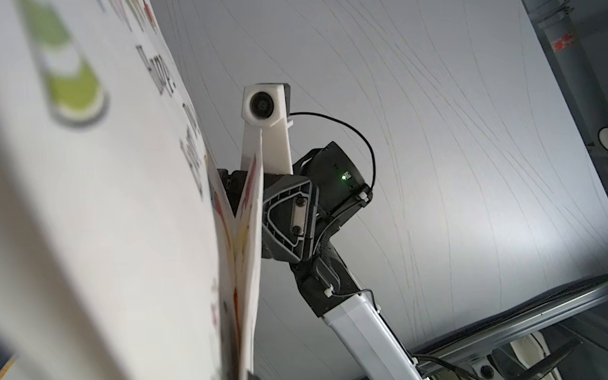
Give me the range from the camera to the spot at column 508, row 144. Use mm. From where the picture was taken, the spot at column 508, row 144 is about 784 millimetres away.
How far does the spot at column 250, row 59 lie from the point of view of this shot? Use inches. The depth of the spot at column 250, row 59 is 28.4 inches.
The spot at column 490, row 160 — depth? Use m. Relative to the camera, the spot at column 490, row 160 sits at a depth of 0.784 metres.
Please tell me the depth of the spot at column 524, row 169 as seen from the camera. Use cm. The spot at column 524, row 169 lies at roughly 79.1 centimetres from the camera.
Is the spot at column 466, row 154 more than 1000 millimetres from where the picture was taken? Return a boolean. False
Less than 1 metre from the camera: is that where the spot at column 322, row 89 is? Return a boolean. True
